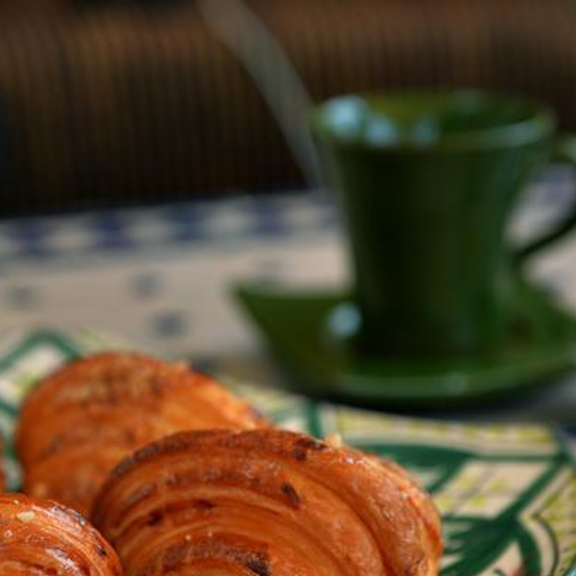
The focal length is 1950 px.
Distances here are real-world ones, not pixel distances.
* **the point at (71,441) distance from the point at (50,409):** 21 millimetres
* **the golden brown croissant @ (261,554) z-depth:** 501 millimetres
* **the green ceramic plate @ (414,380) range from camera:** 689 millimetres
* **the point at (50,409) vs the point at (317,568) depth delta:** 77 millimetres
